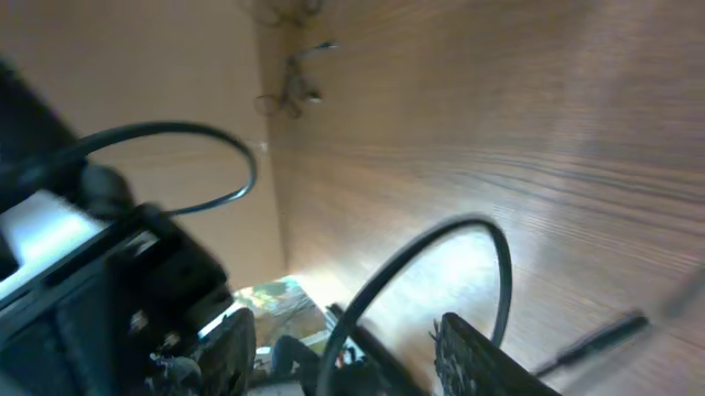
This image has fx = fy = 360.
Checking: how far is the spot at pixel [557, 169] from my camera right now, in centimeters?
Around 27.3 centimeters.
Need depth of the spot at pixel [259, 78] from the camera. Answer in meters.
Depth: 0.949 meters.
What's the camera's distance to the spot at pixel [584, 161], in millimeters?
The spot at pixel [584, 161] sits about 254 millimeters away.
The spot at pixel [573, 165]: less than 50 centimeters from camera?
yes
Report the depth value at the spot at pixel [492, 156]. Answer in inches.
The spot at pixel [492, 156] sits about 12.8 inches away.
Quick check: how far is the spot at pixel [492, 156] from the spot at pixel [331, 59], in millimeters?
Straight line: 351 millimeters.
